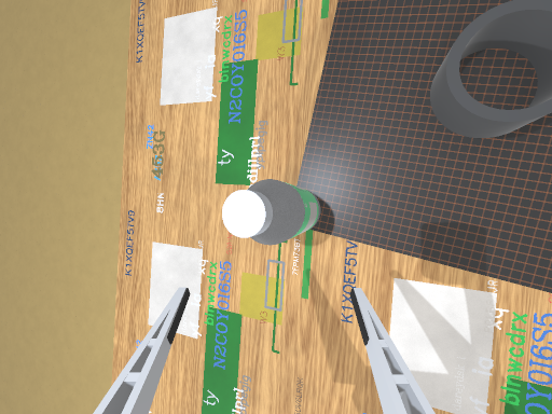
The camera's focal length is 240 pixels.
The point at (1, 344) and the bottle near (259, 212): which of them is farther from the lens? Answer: It would be the point at (1, 344).
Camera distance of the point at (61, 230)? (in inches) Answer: About 55.3 inches from the camera.
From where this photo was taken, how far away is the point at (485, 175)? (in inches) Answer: That's 9.2 inches.
